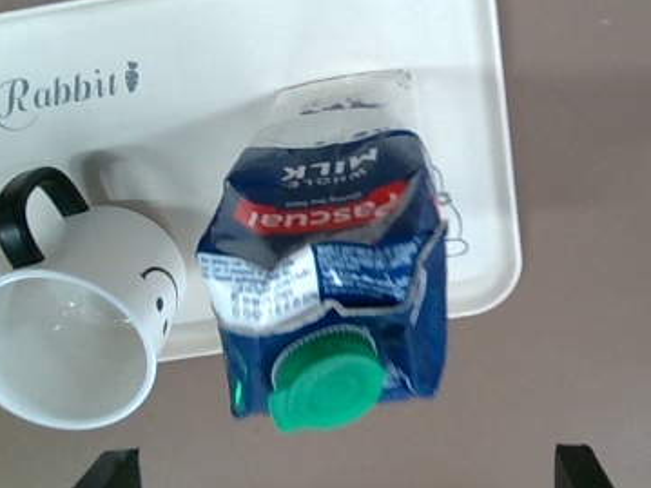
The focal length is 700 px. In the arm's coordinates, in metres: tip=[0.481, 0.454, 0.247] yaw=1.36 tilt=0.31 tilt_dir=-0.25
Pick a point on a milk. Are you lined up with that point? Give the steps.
Milk: at (329, 291)
Going straight down, the gripper lands at: (355, 366)
Offset right in the picture ≈ -0.007 m
Offset up in the picture ≈ 0.015 m
Picture right, in the arm's axes = (cos(yaw), sin(yaw)) = (cos(1.36), sin(1.36)) = (0.209, 0.978)
Picture up, in the arm's axes = (-sin(yaw), cos(yaw)) = (-0.978, 0.209)
Move = offset right · picture right + offset up · picture up = -0.007 · (0.209, 0.978) + 0.015 · (-0.978, 0.209) = (-0.016, -0.004) m
Target = tip + move = (0.481, 0.454) + (-0.016, -0.004) = (0.465, 0.450) m
Length of the move = √((-0.016)² + (-0.004)²) = 0.016 m
Lined up (within 0.02 m)? 0.016 < 0.02, so yes
